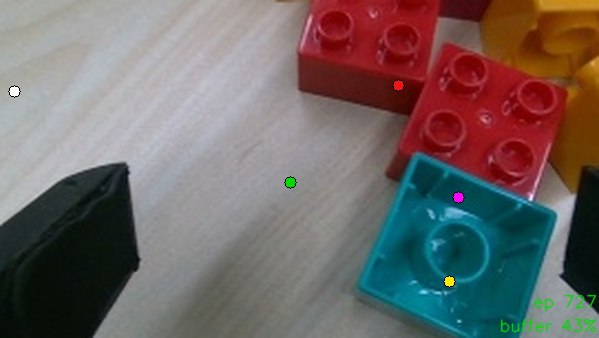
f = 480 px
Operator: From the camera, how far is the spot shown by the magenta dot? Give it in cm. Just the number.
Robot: 10.7
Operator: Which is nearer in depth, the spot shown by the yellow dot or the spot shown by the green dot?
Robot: spot shown by the yellow dot
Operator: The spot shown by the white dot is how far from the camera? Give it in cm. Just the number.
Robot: 13.7
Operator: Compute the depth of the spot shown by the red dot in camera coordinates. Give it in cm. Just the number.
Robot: 11.8
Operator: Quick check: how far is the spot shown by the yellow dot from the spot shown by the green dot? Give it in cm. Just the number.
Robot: 4.7
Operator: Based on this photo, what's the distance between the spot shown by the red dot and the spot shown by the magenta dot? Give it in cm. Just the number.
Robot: 3.1
